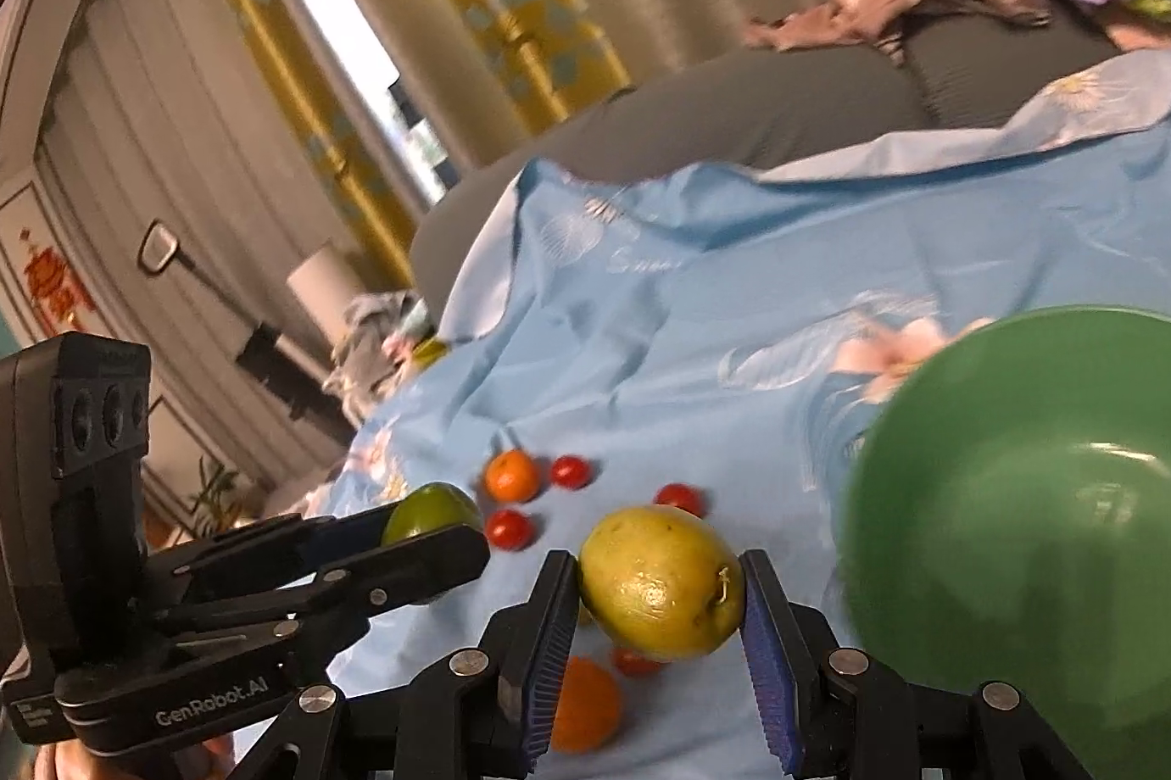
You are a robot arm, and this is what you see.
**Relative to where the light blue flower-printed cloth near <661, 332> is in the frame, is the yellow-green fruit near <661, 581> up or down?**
down

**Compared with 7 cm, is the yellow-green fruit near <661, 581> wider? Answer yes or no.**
No.

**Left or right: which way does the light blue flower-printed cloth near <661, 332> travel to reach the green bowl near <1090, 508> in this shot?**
right

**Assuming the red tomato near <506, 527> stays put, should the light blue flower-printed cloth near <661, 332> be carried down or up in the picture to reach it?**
down

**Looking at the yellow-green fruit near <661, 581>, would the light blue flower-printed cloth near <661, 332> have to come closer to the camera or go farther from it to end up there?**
closer

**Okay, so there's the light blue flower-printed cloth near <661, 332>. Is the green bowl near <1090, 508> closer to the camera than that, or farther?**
closer

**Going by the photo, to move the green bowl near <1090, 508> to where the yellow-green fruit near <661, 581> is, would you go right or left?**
left

